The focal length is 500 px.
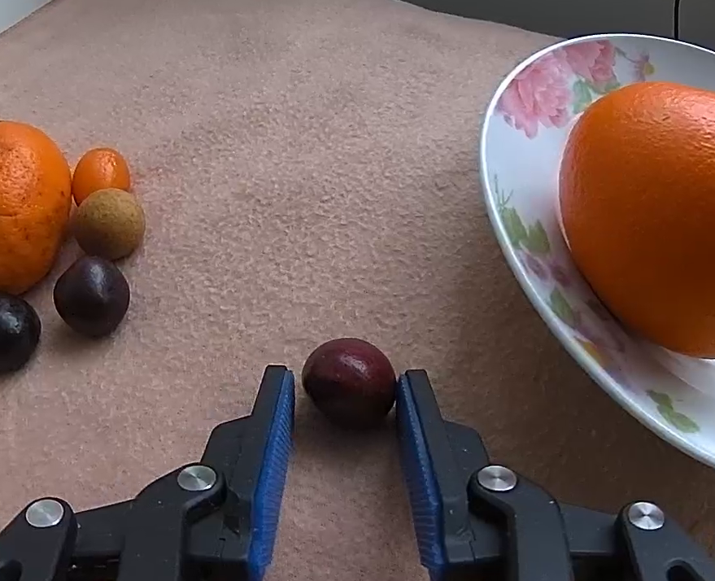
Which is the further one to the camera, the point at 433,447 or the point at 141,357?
the point at 141,357

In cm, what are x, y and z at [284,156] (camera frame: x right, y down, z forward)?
(-2.8, -5.1, 18.5)

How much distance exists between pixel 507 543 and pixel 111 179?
0.17 m

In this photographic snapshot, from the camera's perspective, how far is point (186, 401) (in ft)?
0.44

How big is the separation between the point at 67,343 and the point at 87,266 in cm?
2.8

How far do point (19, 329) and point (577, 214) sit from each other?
0.17 meters

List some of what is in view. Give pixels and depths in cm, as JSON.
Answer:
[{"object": "flowered plate", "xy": [532, 102], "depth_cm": 15.4}, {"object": "dark red plum", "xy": [349, 382], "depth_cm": 11.5}, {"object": "large orange", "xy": [688, 217], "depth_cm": 8.8}, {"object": "tiny orange", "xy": [101, 175], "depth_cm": 16.8}, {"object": "brown longan", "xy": [106, 224], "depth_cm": 15.2}]

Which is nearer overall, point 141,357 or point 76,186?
point 141,357

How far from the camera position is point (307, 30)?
0.24 metres

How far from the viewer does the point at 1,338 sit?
0.13 m

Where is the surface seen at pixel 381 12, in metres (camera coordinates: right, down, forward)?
(0.015, -0.151, 0.245)

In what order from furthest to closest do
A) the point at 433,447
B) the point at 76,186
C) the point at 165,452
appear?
the point at 76,186 > the point at 165,452 > the point at 433,447

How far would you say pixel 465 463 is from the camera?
3.45 inches

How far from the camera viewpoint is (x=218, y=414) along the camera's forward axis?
13.1 cm

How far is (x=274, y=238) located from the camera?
0.16 metres

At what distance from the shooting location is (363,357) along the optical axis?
0.387 ft

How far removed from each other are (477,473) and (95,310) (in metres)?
0.12

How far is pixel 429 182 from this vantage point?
0.17 m
